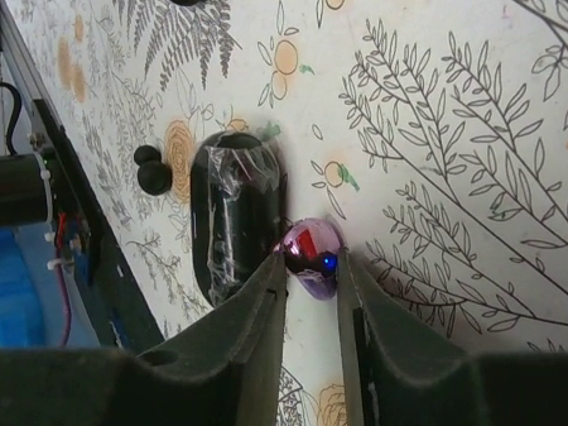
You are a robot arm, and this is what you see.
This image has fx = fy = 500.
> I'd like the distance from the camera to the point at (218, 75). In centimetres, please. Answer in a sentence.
The point at (218, 75) sits about 20.0 centimeters away.
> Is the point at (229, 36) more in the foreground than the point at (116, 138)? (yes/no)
yes
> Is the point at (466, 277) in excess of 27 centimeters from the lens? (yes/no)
no
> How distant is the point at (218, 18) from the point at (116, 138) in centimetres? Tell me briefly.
Approximately 14.9 centimeters.
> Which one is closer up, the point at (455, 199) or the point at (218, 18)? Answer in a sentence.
That would be the point at (455, 199).
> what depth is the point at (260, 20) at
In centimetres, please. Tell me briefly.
Roughly 17.1 centimeters from the viewpoint.
